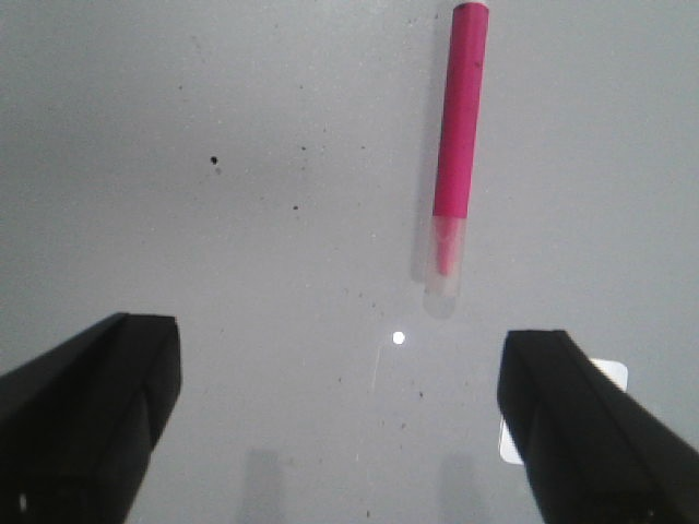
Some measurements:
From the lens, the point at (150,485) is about 254 mm away.
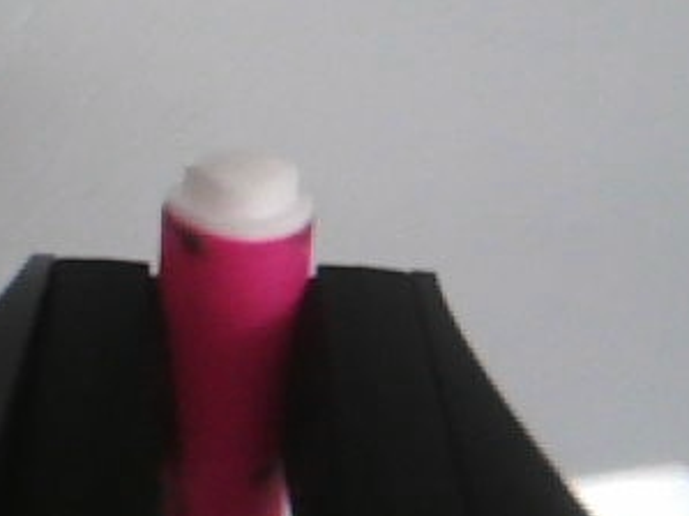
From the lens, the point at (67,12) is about 218 mm away.
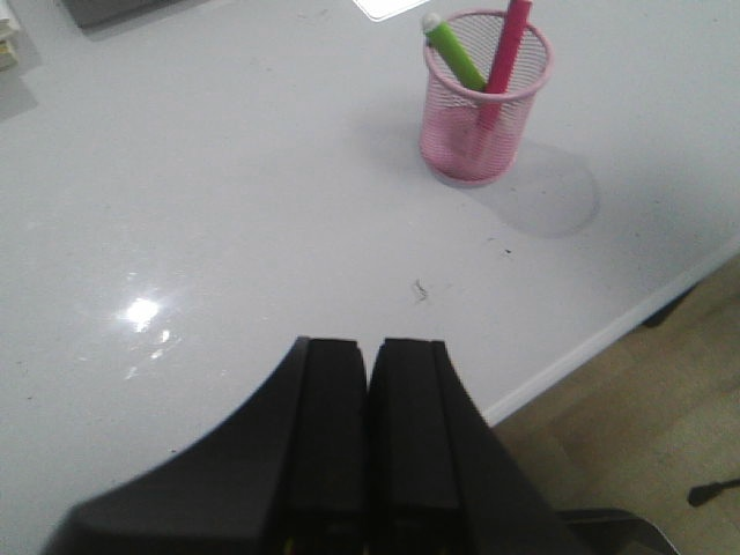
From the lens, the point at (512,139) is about 425 mm away.
